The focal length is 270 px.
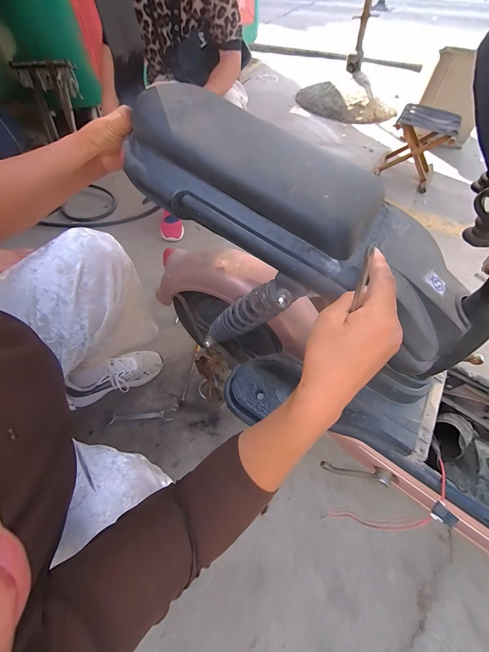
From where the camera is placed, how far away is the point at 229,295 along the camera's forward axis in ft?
1.59

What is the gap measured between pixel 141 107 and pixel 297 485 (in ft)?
2.57

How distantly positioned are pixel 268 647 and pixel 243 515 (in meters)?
0.47

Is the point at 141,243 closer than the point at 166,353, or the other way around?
the point at 166,353

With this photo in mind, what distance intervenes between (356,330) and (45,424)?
30.3 centimetres

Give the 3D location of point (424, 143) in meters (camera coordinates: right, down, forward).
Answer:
(0.924, -0.934, 1.388)

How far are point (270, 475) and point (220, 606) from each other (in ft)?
1.74

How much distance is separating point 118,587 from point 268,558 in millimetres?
496

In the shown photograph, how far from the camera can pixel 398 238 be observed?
318mm

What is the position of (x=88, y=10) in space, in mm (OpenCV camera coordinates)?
(-712, -1435, 1234)

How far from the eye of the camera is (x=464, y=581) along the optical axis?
592 millimetres

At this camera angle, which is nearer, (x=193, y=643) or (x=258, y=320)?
(x=258, y=320)

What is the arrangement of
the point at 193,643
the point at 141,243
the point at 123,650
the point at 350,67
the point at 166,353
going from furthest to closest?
the point at 350,67
the point at 141,243
the point at 166,353
the point at 193,643
the point at 123,650

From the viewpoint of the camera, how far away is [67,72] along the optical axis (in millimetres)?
1297

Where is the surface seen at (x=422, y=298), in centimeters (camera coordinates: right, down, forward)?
(19.8, -3.1, 30.0)

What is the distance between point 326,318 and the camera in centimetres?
23.7

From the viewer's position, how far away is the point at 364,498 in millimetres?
630

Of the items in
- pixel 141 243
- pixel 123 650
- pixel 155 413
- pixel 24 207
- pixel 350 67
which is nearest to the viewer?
pixel 123 650

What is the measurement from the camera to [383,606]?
55.4 centimetres

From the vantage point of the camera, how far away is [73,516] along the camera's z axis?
33.4cm

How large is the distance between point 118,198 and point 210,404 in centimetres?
128.0

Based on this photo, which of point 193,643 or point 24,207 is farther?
point 193,643

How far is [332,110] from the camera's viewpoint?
6.238 ft
